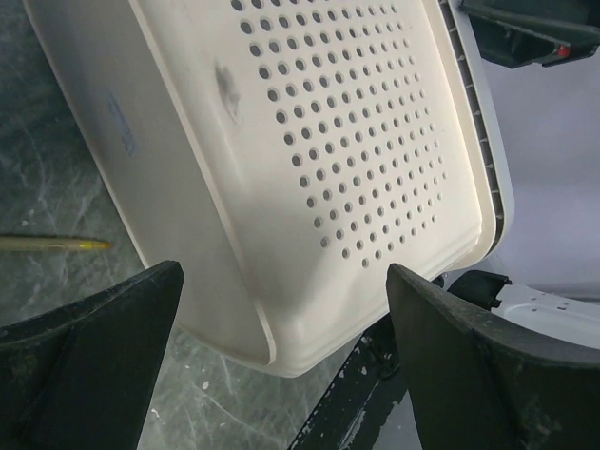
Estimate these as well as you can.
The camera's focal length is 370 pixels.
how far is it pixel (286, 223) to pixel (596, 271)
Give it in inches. 29.2 inches
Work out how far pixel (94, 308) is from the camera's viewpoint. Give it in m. 0.094 metres
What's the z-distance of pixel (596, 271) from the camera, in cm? 67.8 centimetres
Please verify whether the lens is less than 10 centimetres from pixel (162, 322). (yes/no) No
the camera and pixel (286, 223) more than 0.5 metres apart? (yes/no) No
